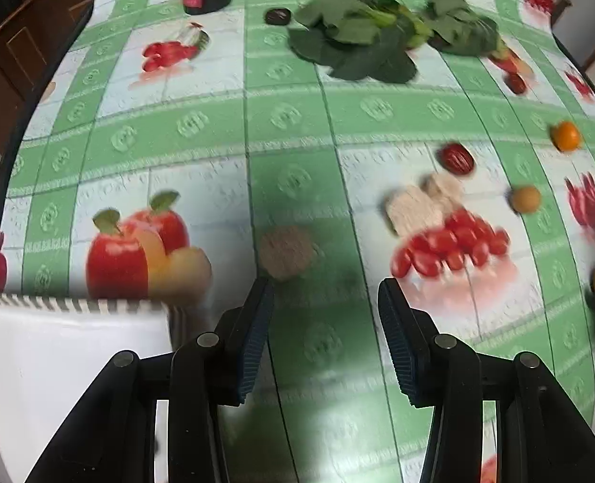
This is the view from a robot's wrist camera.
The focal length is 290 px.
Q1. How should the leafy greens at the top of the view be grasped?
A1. Gently, to avoid crushing the leaves.

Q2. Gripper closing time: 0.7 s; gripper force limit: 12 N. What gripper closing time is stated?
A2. The stated gripper closing time is 0.7 s.

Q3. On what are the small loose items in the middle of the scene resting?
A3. On a patterned tablecloth.

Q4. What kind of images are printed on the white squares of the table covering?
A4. Red fruits, including apples.

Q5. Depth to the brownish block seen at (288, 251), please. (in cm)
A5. 16.7 cm

